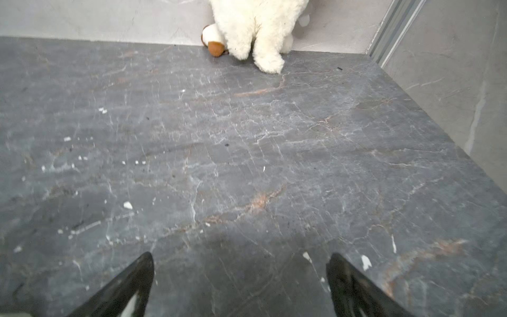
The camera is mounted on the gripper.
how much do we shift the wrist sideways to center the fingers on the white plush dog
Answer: Best guess: 0.5cm to the right.
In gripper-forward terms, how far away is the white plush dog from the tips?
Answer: Around 25.7cm to go.
